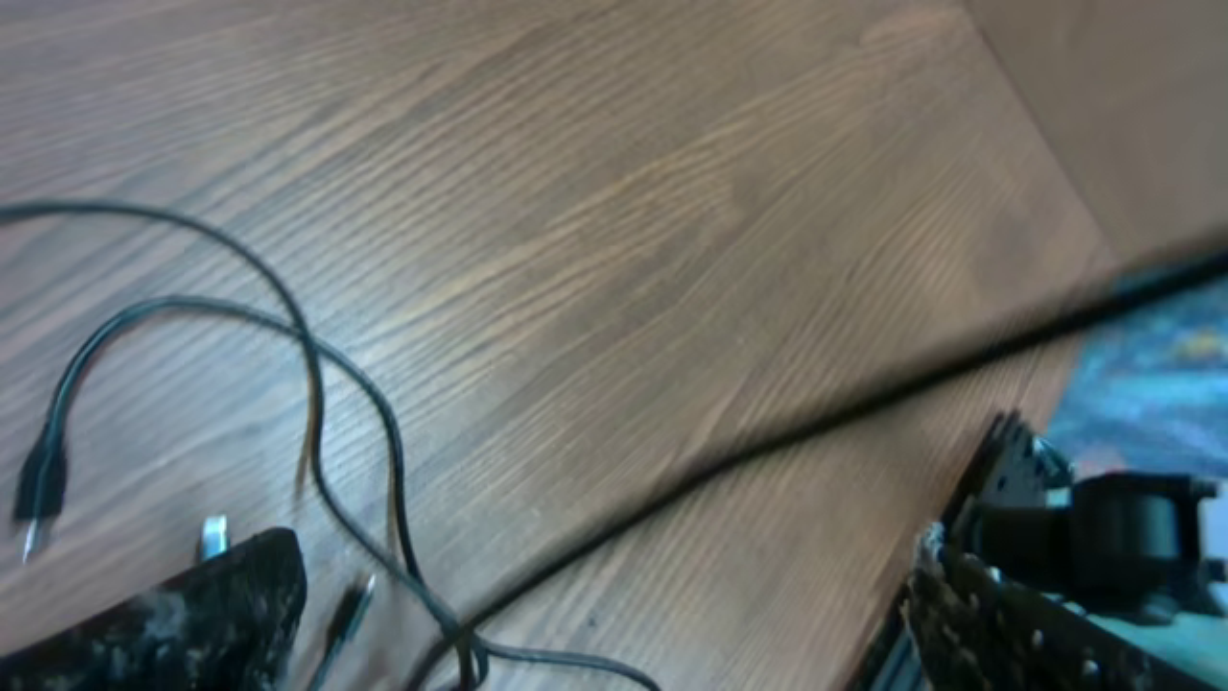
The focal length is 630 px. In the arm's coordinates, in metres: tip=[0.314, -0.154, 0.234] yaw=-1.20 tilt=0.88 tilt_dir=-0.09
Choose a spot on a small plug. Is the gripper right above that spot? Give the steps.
Small plug: pixel (45, 471)
Where the gripper would land: (373, 549)
Error right in the picture ≈ -0.130 m
Error up in the picture ≈ 0.030 m
Picture right, in the arm's axes = (cos(yaw), sin(yaw)) = (cos(-1.20), sin(-1.20)) = (0.362, -0.932)
Picture up, in the arm's axes = (-sin(yaw), cos(yaw)) = (0.932, 0.362)
Move = error right × picture right + error up × picture up = -0.130 × (0.362, -0.932) + 0.030 × (0.932, 0.362) = (-0.019, 0.132) m
New position = tip + move = (0.314, -0.154) + (-0.019, 0.132) = (0.295, -0.022) m
Distance to move = √((-0.019)² + 0.132²) = 0.133 m
Lined up (within 0.02 m)? 0.133 ≥ 0.02, so no
